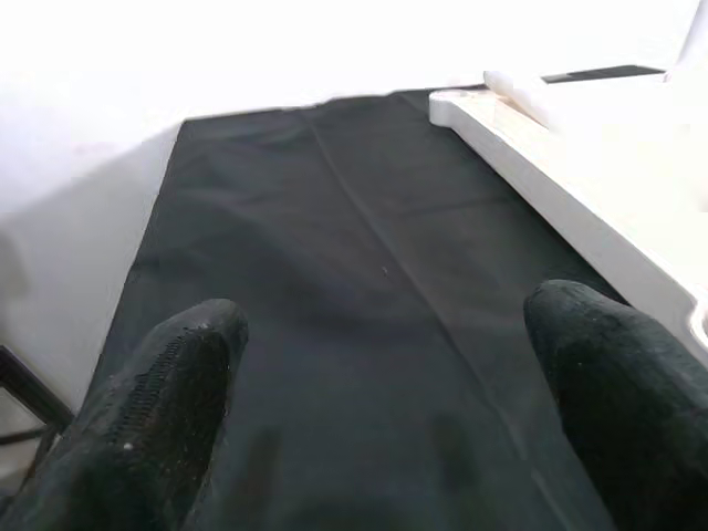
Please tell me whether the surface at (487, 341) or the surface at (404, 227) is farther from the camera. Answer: the surface at (404, 227)
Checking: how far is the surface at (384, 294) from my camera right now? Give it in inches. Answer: 11.2 inches
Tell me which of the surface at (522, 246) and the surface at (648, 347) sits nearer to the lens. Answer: the surface at (648, 347)
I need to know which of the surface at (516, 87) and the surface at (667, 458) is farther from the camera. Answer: the surface at (516, 87)
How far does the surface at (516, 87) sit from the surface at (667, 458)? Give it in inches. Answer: 20.7 inches
